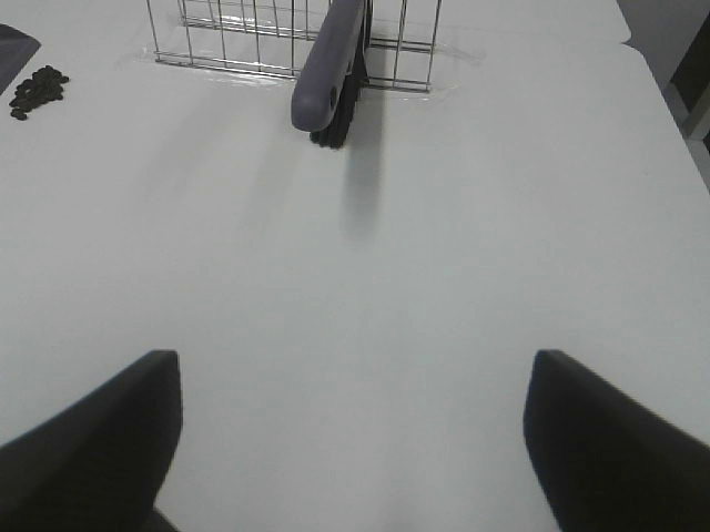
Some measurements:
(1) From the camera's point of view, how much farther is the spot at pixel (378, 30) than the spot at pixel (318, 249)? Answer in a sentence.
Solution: The spot at pixel (378, 30) is more remote from the camera than the spot at pixel (318, 249) by 222 millimetres.
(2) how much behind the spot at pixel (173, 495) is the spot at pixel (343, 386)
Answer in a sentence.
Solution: Relative to the spot at pixel (173, 495), the spot at pixel (343, 386) is further back by 48 millimetres.
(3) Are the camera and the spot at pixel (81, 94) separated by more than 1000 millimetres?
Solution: nope
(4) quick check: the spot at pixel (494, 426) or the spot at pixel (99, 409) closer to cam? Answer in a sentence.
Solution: Of the spot at pixel (494, 426) and the spot at pixel (99, 409), the lower depth value goes to the spot at pixel (99, 409).
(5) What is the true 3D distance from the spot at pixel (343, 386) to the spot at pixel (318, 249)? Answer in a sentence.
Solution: The vector from the spot at pixel (343, 386) to the spot at pixel (318, 249) has a length of 117 millimetres.
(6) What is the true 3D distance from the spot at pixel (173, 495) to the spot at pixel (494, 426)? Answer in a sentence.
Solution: The spot at pixel (173, 495) and the spot at pixel (494, 426) sit about 195 millimetres from each other.
